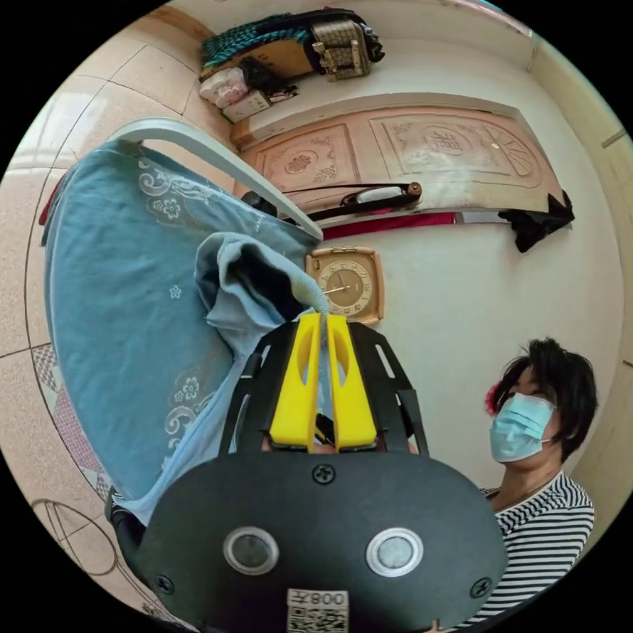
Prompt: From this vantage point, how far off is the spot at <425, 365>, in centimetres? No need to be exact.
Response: around 136cm

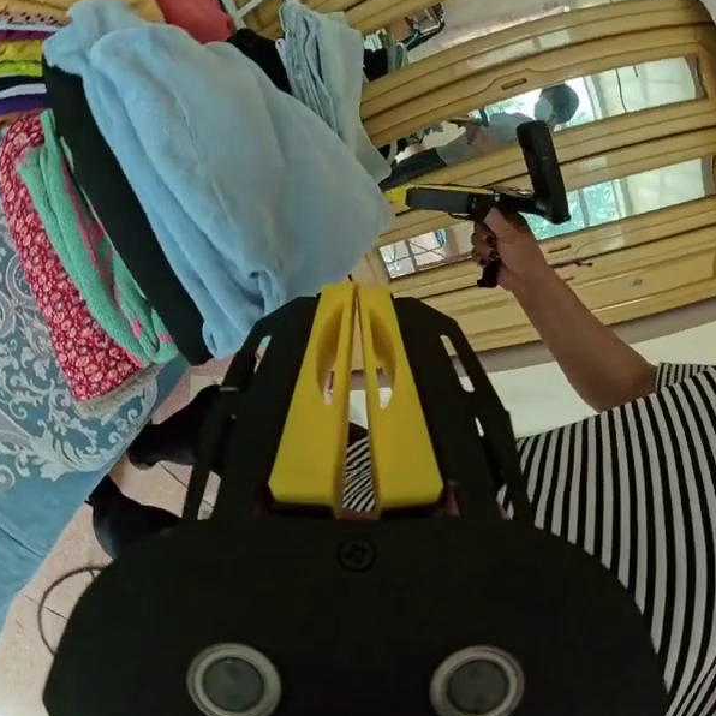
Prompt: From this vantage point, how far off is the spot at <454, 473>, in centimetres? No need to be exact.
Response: around 7cm

